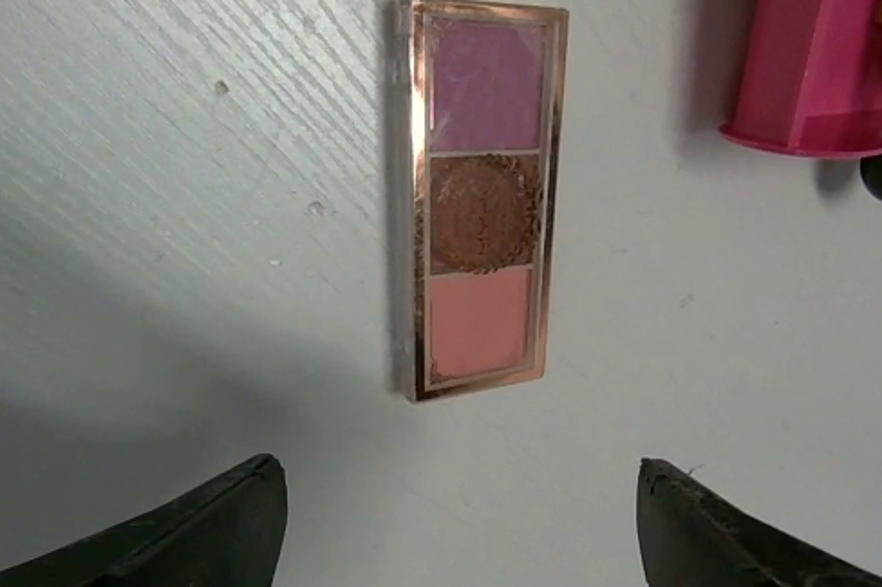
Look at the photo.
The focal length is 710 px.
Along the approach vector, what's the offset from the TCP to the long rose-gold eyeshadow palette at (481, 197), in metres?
Estimated 0.081 metres.
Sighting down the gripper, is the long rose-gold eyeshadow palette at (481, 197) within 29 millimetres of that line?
yes
